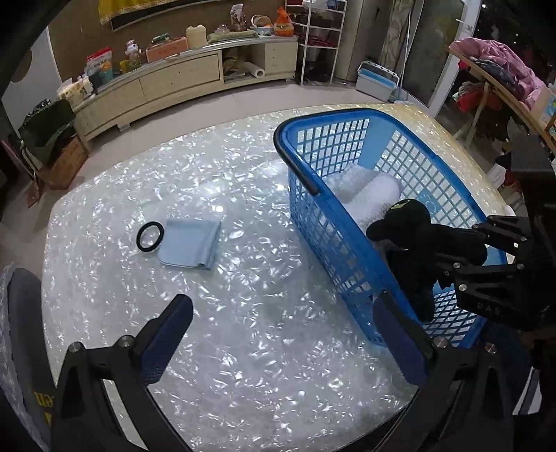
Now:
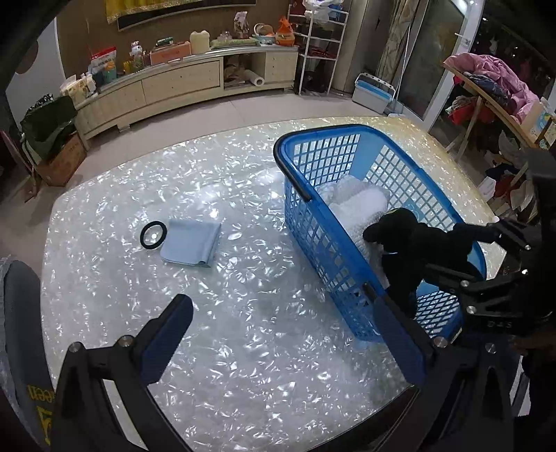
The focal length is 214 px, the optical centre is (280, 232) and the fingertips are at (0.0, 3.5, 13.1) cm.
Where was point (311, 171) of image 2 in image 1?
[317, 161]
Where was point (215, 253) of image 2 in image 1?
[216, 253]
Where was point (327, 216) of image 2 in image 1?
[336, 209]
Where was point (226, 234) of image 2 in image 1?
[226, 232]
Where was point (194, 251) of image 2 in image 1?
[193, 253]
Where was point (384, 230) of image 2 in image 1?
[396, 223]
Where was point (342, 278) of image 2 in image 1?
[356, 280]
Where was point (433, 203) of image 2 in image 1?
[451, 193]
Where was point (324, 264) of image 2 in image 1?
[334, 262]
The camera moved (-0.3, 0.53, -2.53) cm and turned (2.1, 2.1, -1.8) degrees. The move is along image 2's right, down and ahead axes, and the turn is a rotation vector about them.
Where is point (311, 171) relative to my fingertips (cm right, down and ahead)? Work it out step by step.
Match in image 1: (317, 161)
Lens distortion: small
With the camera's turn undone = (317, 161) rotated by (-2.1, -2.1, 1.8) degrees = (311, 171)
Shift in x = 311 − 311 = 0 px, too small to triangulate
Estimated depth ≈ 27.4 cm
Right of the camera ≈ 4.0 cm
Down from the camera ≈ -8.1 cm
From the fingertips = (right, down, depth) − fingertips = (4.0, -8.1, 27.4) − (0.0, 3.5, 13.1) = (4.0, -11.6, 14.3) cm
Between the fingers? no
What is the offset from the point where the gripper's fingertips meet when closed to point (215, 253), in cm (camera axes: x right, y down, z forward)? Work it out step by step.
Match in image 1: (216, 253)
Lens distortion: small
With the camera's turn undone = (216, 253) rotated by (-2.1, -2.1, 1.8) degrees = (206, 259)
Shift in x = 206 − 215 = -9 px, too small to triangulate
Estimated depth ≈ 27.7 cm
Right of the camera ≈ -8.7 cm
Down from the camera ≈ 2.8 cm
From the fingertips = (right, down, depth) − fingertips = (-8.7, 2.8, 27.7) − (0.0, 3.5, 13.1) = (-8.7, -0.7, 14.6) cm
Between the fingers? no
